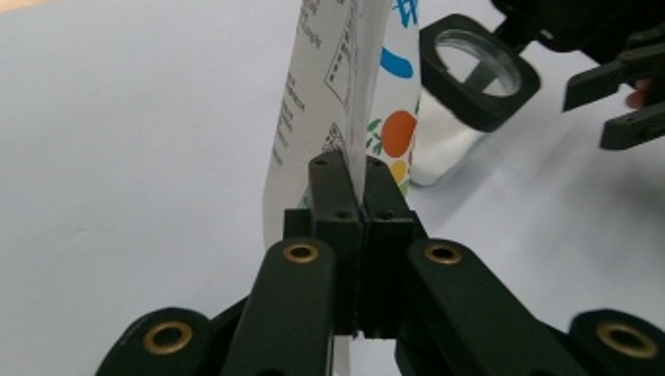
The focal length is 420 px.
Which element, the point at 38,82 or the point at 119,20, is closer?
the point at 38,82

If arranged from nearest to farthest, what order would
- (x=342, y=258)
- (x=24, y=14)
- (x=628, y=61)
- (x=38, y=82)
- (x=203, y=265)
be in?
1. (x=342, y=258)
2. (x=203, y=265)
3. (x=38, y=82)
4. (x=24, y=14)
5. (x=628, y=61)

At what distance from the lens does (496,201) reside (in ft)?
1.041

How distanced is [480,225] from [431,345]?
24.1 centimetres

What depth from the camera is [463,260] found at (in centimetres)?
7.4

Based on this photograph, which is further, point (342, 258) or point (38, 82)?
point (38, 82)

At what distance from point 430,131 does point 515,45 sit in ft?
0.288

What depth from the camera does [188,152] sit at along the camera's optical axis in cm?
24.9

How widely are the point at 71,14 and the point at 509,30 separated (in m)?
0.296

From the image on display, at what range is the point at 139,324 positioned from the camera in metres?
0.059

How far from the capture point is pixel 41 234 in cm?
19.5

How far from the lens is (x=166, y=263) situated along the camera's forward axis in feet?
0.688

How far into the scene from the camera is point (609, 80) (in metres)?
0.304

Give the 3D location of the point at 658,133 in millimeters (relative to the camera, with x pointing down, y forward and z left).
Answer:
(-34, 272, -199)

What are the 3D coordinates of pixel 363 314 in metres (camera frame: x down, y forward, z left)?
(0.026, 0.088, -0.006)

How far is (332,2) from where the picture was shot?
0.375 feet

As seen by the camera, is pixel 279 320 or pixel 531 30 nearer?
pixel 279 320

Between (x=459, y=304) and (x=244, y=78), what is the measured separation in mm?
266

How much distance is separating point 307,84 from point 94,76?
18.7cm

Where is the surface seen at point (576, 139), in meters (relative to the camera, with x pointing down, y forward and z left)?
(-0.044, 0.396, -0.219)

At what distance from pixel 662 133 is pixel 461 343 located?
29.1 cm

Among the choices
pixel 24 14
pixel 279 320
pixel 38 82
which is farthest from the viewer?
pixel 24 14

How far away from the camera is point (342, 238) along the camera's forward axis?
0.083 meters
